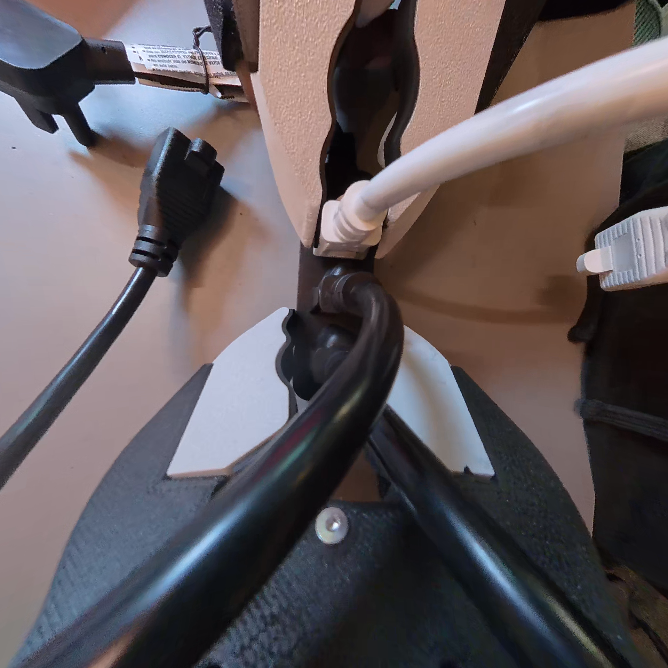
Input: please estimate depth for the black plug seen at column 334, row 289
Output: 11.0 centimetres.
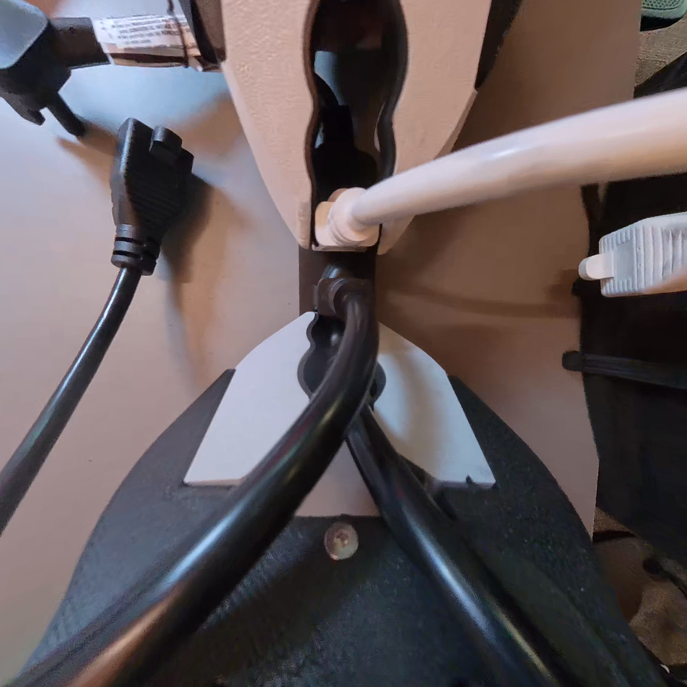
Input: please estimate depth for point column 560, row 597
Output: 4.4 centimetres.
